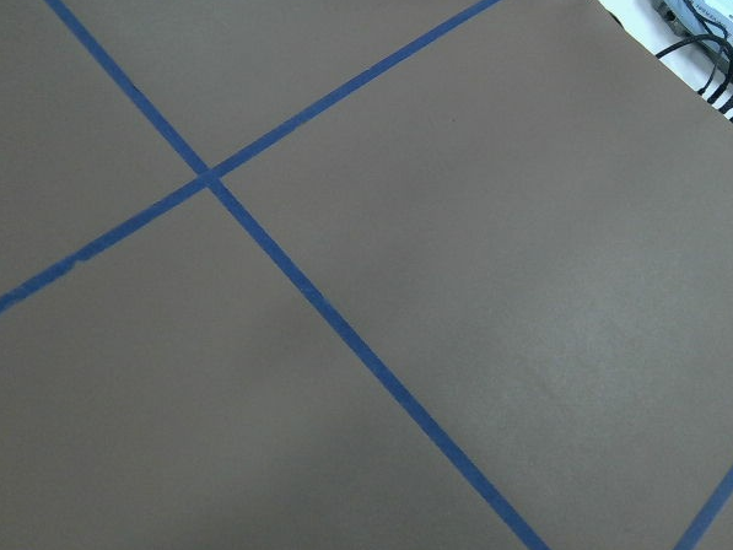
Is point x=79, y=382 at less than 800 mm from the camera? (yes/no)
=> yes
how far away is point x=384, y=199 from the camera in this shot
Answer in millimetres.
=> approx. 420 mm
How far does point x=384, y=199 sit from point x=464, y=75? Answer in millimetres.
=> approx. 144 mm
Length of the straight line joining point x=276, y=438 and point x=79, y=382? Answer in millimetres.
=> approx. 122 mm
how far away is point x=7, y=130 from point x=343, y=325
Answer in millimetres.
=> approx. 268 mm
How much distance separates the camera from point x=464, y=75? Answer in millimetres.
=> approx. 478 mm
